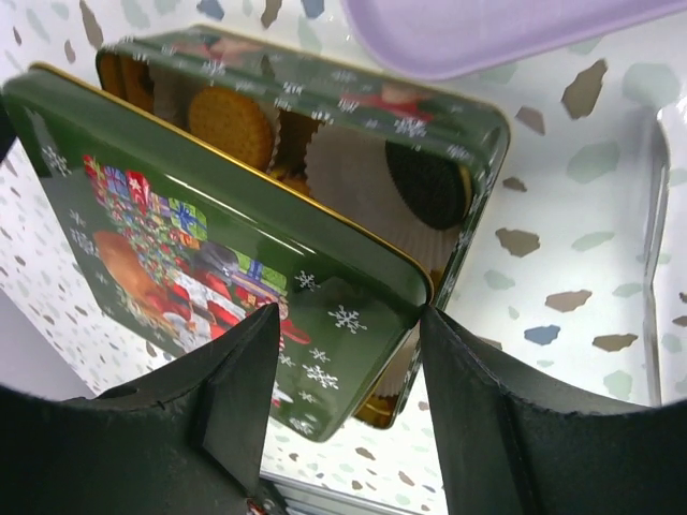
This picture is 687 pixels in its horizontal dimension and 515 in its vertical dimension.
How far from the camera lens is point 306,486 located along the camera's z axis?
1.560 feet

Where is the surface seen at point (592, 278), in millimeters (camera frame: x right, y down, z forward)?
(108, 6, 189)

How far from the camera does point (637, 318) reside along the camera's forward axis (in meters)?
0.190

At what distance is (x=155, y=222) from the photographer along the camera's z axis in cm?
15.7

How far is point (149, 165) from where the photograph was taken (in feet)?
0.452

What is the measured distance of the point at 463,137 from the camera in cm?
13.9

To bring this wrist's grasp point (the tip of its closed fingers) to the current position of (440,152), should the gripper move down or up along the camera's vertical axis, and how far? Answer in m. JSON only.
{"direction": "up", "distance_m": 0.053}

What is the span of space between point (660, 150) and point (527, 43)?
0.062 m

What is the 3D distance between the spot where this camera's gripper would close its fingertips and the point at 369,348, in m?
0.015

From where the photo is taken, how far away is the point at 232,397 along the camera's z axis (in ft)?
0.297

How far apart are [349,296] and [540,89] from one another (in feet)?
0.348

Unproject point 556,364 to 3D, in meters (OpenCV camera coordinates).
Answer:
(0.110, 0.054, 0.225)

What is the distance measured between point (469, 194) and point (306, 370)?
0.323 feet

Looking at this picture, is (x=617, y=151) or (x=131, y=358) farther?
(x=131, y=358)

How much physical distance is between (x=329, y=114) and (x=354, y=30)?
1.70 inches

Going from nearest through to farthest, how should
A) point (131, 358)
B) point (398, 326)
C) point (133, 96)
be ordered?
point (398, 326) → point (133, 96) → point (131, 358)

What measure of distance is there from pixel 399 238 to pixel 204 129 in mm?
115

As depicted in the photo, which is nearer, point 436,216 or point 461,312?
point 436,216

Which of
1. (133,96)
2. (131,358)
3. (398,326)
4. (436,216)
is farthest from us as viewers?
(131,358)

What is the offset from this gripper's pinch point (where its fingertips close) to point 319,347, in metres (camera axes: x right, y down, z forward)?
(-0.011, 0.015, 0.016)

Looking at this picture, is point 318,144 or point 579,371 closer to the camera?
point 318,144

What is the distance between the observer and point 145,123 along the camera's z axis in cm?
14.1

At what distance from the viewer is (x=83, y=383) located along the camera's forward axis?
695 mm

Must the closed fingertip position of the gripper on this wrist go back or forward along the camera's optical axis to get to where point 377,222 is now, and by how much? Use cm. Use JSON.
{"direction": "forward", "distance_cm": 4.7}

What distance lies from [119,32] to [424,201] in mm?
198

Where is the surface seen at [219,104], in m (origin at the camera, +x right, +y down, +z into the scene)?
(-0.064, -0.077, 0.204)

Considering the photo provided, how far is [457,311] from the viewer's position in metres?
0.235
